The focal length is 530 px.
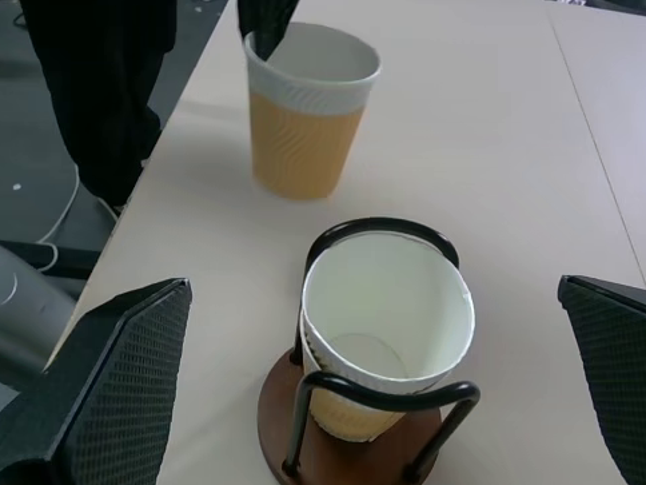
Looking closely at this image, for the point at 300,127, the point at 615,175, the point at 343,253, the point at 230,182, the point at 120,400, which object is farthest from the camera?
the point at 615,175

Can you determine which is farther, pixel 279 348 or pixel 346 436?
pixel 279 348

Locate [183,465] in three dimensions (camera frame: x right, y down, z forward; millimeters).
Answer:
(-73, 117, 277)

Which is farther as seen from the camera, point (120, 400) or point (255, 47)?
point (255, 47)

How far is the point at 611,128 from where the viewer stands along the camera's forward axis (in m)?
0.54

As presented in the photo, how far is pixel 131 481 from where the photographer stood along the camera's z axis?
72 millimetres

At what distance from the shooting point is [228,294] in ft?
1.14

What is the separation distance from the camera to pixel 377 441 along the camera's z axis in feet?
0.95

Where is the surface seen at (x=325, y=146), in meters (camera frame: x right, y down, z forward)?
(0.002, -0.056, 0.311)

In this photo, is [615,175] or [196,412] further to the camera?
[615,175]

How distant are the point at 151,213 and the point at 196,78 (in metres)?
0.17

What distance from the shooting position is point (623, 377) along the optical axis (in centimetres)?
8.2

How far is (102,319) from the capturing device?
7.8 cm

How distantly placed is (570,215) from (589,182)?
55mm

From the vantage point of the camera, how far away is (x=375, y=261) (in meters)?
0.25

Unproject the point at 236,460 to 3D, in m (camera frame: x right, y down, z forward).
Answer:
(-0.046, 0.116, 0.282)

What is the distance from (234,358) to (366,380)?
138 mm

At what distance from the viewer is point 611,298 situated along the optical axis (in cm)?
8.7

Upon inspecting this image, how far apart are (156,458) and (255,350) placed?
24.4 centimetres

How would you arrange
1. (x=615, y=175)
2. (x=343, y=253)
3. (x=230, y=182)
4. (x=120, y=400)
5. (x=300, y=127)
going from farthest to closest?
(x=615, y=175) > (x=230, y=182) > (x=300, y=127) > (x=343, y=253) > (x=120, y=400)

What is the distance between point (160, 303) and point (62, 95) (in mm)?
1086

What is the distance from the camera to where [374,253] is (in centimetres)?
25.1

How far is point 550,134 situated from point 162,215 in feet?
1.23
